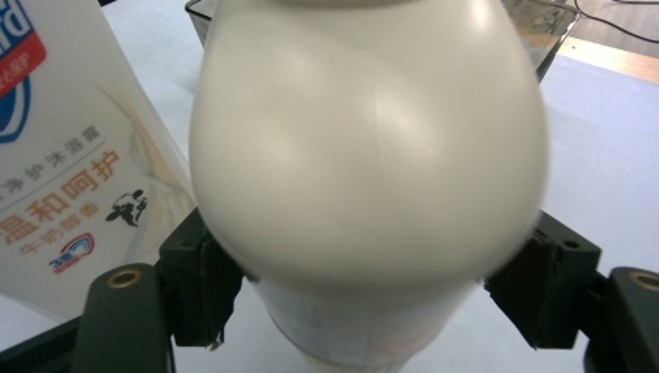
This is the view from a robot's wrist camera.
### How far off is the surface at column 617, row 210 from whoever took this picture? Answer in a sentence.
That's 22.8 cm.

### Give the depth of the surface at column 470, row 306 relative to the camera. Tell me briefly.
Approximately 19.6 cm.

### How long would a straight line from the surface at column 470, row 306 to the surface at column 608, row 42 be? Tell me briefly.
Somewhere around 171.2 cm.

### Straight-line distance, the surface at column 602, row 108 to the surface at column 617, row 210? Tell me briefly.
Somewhere around 10.8 cm.

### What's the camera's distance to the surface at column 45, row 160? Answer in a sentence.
I'd estimate 10.7 cm.

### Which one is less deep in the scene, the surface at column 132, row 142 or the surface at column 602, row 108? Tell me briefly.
Looks like the surface at column 132, row 142.

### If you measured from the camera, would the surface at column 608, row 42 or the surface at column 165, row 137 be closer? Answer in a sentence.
It's the surface at column 165, row 137.

